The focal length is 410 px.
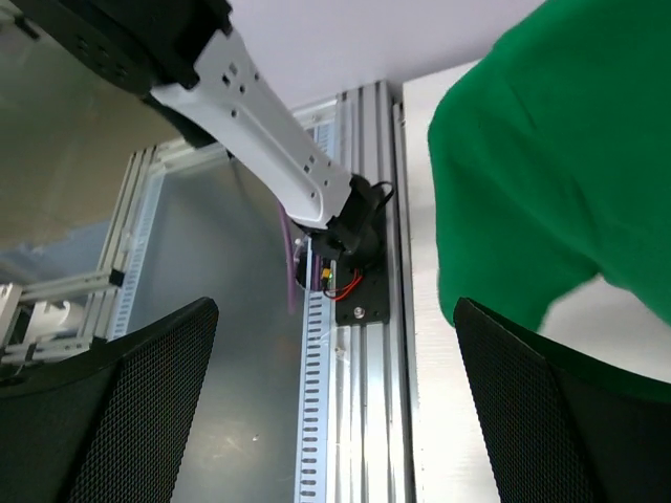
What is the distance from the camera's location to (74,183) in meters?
1.83

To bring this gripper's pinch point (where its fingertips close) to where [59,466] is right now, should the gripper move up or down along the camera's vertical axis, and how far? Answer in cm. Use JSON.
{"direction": "down", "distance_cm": 1.9}

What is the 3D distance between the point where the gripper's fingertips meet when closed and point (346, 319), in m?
0.38

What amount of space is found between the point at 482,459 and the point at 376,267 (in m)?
0.25

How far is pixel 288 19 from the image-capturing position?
0.58 metres

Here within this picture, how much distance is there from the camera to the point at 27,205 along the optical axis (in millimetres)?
1898

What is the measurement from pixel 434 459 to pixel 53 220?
191.6 centimetres

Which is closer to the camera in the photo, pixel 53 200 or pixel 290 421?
pixel 290 421

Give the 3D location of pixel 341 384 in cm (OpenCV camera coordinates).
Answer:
(0.1, 15.7, 49.6)

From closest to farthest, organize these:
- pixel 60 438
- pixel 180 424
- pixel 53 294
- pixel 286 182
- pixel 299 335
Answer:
pixel 60 438 → pixel 180 424 → pixel 286 182 → pixel 299 335 → pixel 53 294

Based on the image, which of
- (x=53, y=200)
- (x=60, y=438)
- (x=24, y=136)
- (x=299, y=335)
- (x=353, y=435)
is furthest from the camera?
(x=24, y=136)

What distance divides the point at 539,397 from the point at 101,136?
2.26m

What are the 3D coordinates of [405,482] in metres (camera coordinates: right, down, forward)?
(0.067, 0.236, 0.420)

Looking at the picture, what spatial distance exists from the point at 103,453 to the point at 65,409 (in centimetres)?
1.7

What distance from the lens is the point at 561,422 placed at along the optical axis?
8.0 centimetres

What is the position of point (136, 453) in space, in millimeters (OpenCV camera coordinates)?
(-47, 46, 93)

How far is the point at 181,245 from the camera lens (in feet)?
2.37

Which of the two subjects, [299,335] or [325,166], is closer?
[325,166]

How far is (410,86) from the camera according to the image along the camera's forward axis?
65.9 centimetres

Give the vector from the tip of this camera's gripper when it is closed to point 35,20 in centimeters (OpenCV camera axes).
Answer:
(-18.2, -15.7, 9.5)

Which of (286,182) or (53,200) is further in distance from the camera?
(53,200)

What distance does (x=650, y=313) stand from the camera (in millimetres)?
396

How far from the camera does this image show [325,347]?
0.53 m

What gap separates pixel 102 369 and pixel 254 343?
0.50 metres

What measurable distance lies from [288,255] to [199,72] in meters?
0.35

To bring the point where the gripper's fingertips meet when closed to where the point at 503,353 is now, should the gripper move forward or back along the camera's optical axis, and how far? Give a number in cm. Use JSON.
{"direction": "back", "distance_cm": 4.1}

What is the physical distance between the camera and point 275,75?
669 millimetres
